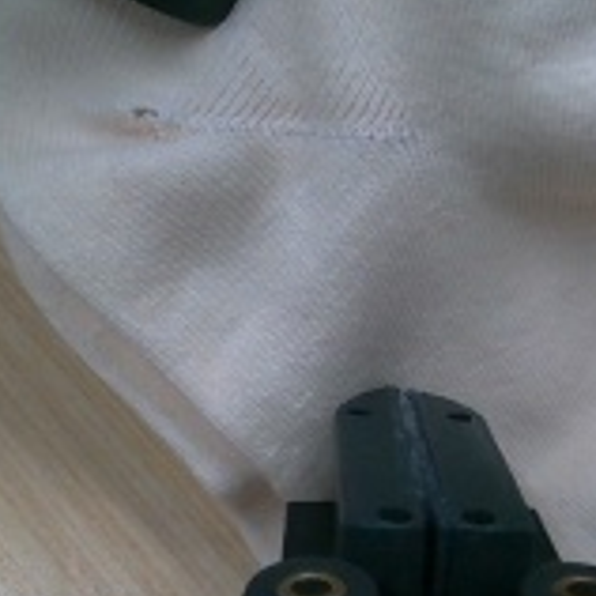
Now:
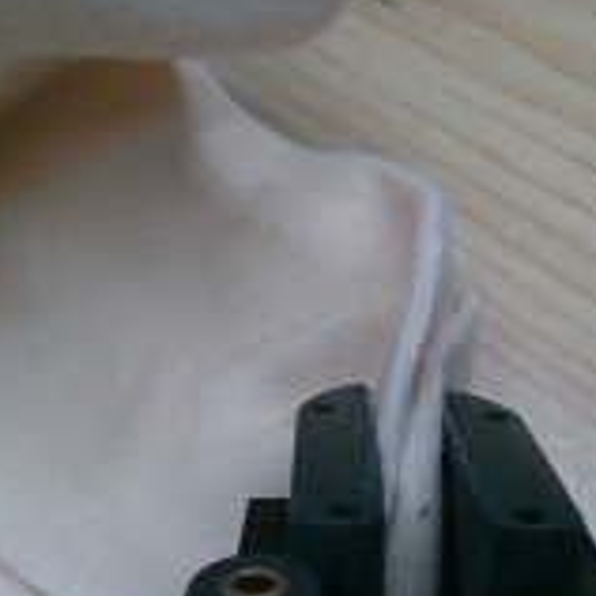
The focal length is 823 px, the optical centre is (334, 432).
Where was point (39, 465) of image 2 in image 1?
hidden
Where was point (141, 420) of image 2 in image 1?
hidden
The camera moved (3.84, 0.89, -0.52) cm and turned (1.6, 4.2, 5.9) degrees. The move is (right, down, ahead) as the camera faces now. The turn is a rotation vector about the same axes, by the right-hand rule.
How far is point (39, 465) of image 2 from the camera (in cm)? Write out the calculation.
Same point in image 1: hidden, so can't triangulate
Estimated depth ≈ 10.6 cm
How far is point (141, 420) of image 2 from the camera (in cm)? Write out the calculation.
Same point in image 1: hidden, so can't triangulate
Estimated depth ≈ 10.8 cm
